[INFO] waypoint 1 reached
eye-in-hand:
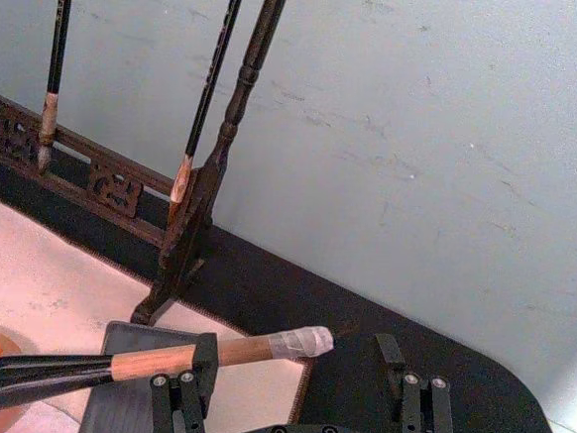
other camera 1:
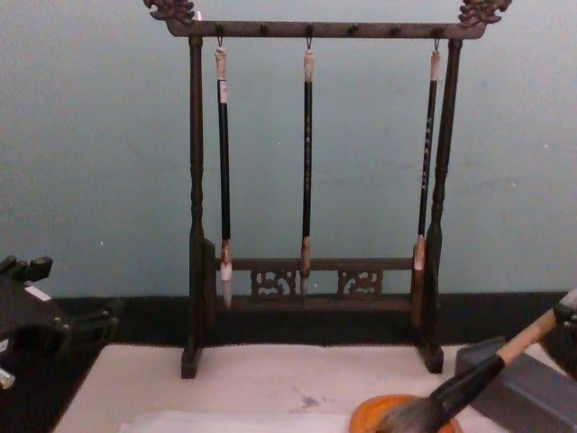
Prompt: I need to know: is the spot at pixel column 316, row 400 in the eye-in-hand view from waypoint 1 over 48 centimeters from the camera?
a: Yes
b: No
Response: b

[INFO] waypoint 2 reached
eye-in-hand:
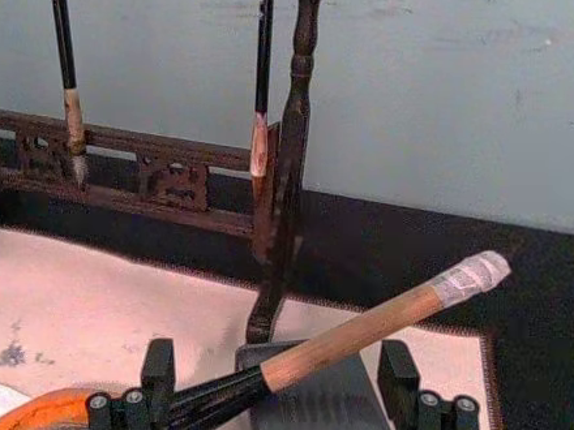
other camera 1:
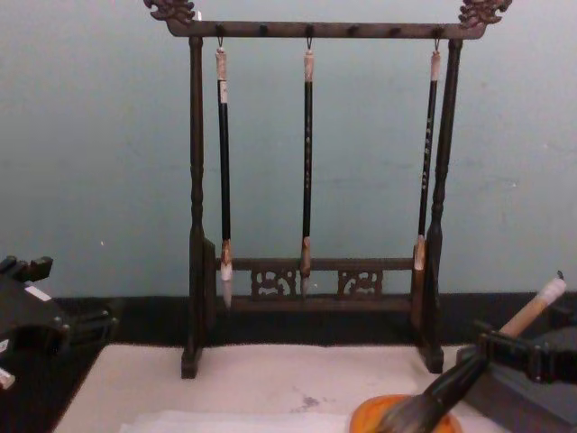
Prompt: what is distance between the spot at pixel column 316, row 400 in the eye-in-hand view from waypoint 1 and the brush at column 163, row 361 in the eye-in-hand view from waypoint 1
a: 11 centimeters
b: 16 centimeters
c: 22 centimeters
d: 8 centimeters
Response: b

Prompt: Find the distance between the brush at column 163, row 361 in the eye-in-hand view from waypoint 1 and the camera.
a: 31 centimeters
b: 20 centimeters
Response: b

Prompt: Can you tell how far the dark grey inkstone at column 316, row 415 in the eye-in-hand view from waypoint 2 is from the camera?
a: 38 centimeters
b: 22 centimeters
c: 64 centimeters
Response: b

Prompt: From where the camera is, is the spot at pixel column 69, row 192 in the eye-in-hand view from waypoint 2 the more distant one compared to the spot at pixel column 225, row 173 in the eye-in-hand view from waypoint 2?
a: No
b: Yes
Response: a

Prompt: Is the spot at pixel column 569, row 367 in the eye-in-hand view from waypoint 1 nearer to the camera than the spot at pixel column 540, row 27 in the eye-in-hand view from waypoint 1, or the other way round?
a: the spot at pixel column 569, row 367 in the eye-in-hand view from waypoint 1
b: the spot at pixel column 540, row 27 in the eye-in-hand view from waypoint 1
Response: b

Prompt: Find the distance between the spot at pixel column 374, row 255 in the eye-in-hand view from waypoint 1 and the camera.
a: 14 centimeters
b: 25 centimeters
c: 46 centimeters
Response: c

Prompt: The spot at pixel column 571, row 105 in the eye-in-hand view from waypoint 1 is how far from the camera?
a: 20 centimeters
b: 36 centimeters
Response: b

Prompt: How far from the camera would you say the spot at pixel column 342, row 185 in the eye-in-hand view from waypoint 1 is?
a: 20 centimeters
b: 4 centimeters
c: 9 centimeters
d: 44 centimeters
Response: d

